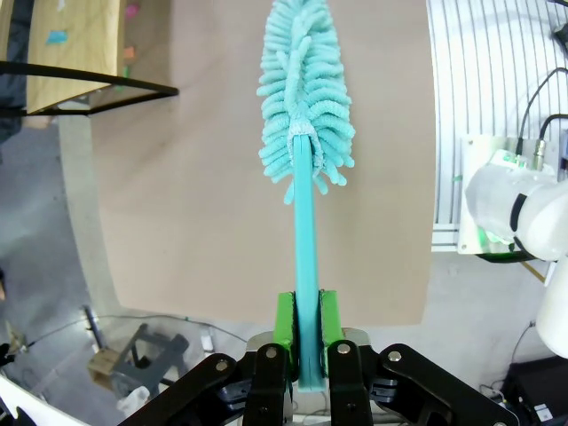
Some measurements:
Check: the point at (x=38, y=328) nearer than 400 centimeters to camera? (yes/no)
Yes
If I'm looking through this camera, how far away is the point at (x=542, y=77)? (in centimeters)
Around 47.8 centimeters
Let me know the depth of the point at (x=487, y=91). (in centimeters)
Around 51.6 centimeters
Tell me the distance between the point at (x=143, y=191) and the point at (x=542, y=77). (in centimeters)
Around 83.4 centimeters
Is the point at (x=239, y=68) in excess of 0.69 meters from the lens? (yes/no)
No
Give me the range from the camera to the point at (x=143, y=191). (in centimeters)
Around 53.2 centimeters
